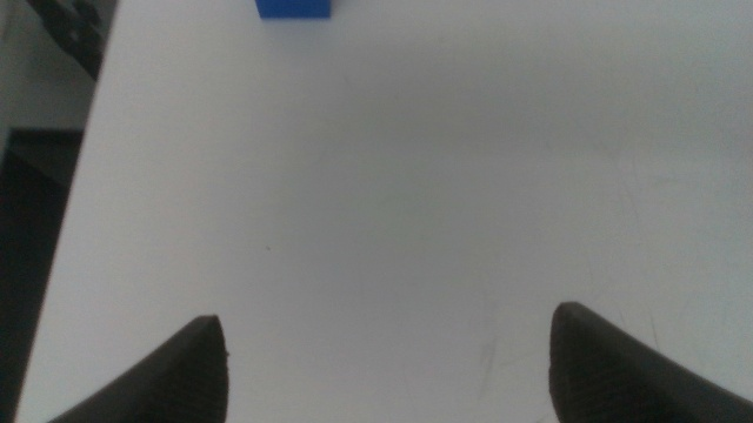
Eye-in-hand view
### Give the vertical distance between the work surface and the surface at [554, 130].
Its height is 0.0 cm.

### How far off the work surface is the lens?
The camera is at 30.6 cm.

